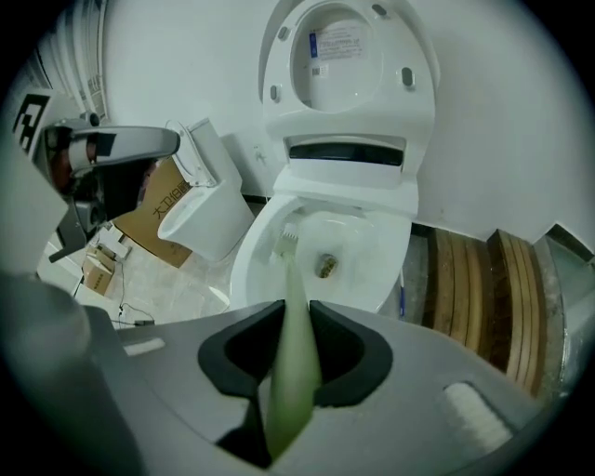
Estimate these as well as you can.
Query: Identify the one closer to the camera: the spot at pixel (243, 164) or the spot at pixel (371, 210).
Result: The spot at pixel (371, 210)
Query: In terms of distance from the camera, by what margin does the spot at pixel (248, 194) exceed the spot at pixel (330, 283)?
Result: 64.4 centimeters
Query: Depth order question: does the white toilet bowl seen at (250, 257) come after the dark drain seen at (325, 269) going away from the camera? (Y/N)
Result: N
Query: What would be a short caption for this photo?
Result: Gripper holding a brush over a toilet
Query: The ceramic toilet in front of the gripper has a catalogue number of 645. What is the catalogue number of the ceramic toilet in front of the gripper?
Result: Its catalogue number is 645.
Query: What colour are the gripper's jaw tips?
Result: Black
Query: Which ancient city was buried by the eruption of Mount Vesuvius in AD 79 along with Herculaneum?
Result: Pompeii was buried by the eruption along with Herculaneum.
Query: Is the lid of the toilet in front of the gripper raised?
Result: Yes, it's raised
